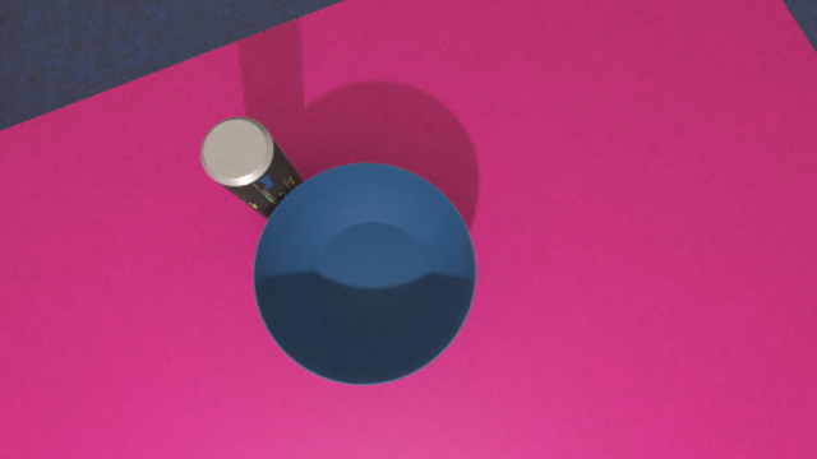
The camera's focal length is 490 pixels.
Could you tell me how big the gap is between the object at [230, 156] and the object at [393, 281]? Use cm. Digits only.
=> 0.7
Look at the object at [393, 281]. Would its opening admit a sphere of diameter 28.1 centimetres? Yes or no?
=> no
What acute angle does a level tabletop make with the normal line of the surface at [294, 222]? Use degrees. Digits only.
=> 20
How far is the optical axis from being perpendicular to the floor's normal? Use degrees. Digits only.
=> 79
